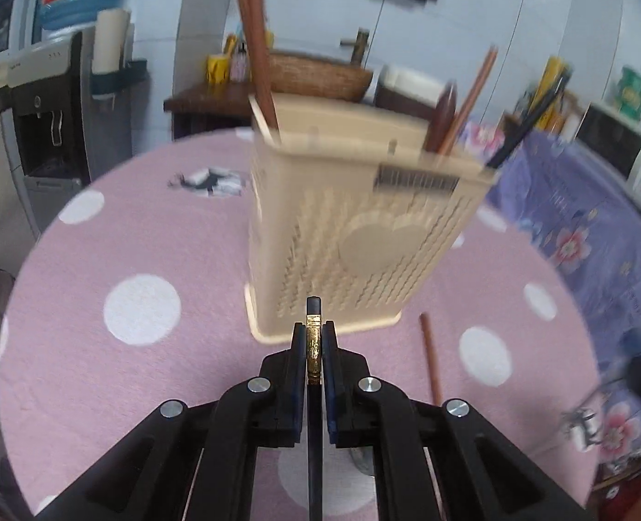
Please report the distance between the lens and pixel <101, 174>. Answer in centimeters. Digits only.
62.5

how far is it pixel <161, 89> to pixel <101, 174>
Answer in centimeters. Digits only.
31.3

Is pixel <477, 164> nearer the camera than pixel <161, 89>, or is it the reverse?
pixel <477, 164>

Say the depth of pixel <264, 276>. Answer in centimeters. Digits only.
15.6

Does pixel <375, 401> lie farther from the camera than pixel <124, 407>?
no

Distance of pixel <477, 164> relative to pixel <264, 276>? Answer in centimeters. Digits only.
15.3

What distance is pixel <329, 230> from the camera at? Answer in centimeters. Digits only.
13.6

